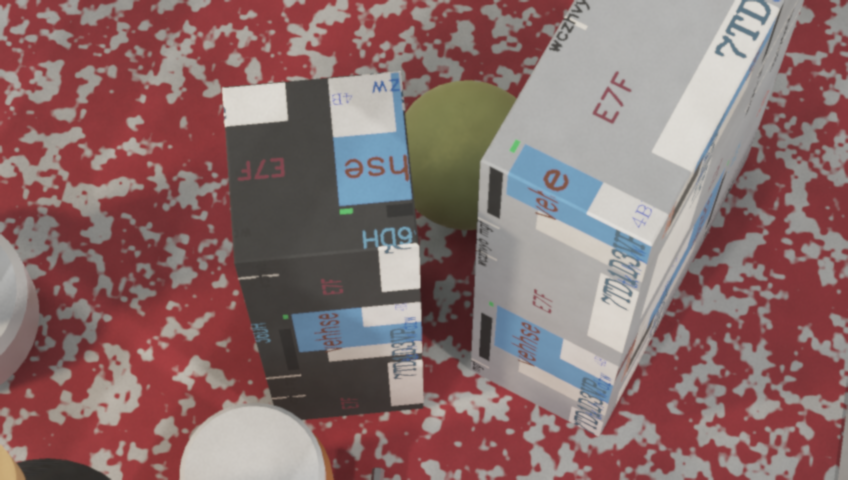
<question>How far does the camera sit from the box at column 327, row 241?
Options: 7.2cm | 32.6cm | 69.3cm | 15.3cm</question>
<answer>69.3cm</answer>
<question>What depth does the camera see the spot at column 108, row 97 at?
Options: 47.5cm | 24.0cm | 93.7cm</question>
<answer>93.7cm</answer>
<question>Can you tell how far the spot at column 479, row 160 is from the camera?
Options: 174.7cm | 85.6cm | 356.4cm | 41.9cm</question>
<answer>85.6cm</answer>
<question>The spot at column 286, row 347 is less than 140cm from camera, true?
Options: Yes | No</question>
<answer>Yes</answer>
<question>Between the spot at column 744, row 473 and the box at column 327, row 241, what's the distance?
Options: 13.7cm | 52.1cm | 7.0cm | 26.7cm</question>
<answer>26.7cm</answer>
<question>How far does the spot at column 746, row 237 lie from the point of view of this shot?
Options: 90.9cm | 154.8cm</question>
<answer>90.9cm</answer>
